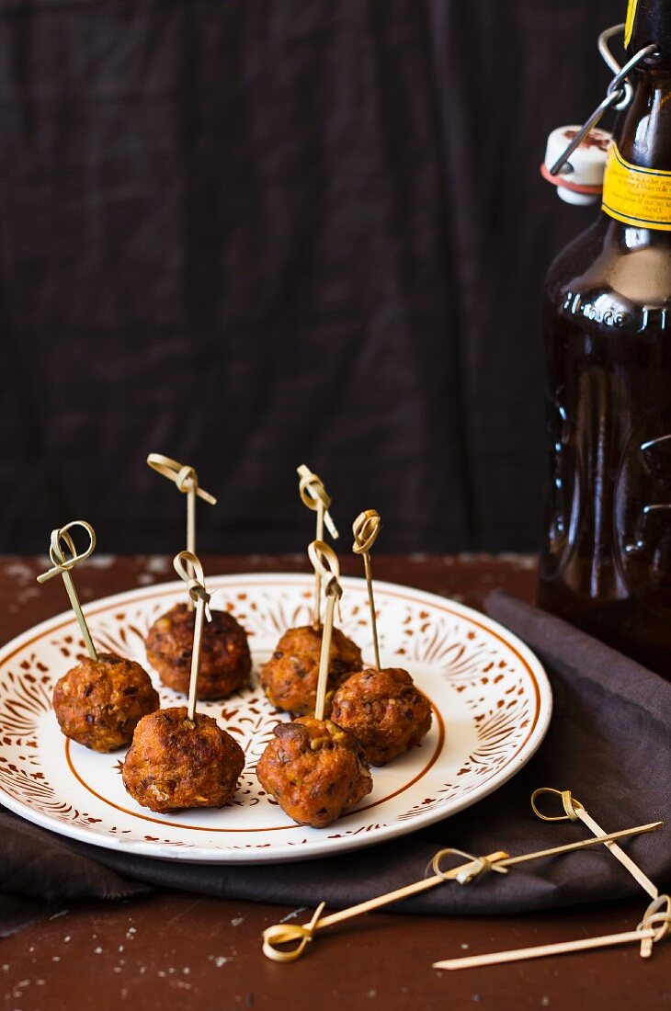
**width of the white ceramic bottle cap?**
24 millimetres

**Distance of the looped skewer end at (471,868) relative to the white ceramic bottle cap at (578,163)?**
267 millimetres

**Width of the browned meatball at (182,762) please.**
38 millimetres

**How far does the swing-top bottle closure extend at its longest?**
69 millimetres

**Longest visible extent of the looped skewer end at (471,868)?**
25 millimetres

